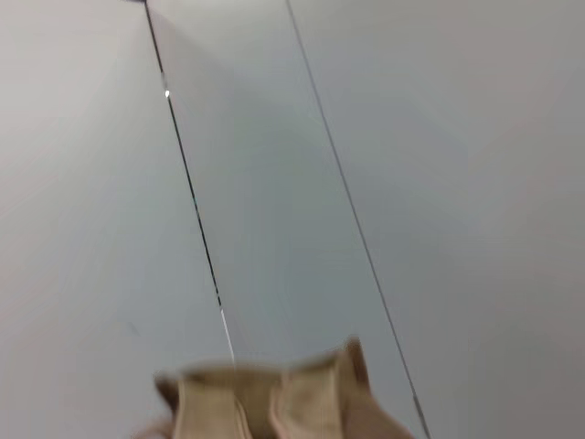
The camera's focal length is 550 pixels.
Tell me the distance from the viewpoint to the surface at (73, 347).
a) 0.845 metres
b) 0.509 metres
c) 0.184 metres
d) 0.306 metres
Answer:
a)
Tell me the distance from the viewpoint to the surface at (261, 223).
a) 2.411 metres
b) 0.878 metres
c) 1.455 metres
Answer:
b)
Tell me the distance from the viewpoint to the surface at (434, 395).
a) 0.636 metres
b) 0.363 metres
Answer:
a)
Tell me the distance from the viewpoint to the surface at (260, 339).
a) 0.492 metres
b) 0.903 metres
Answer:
b)
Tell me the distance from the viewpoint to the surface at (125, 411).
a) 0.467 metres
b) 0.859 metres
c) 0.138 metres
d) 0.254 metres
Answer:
b)
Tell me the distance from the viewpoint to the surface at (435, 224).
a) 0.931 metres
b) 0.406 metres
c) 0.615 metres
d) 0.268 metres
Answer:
c)
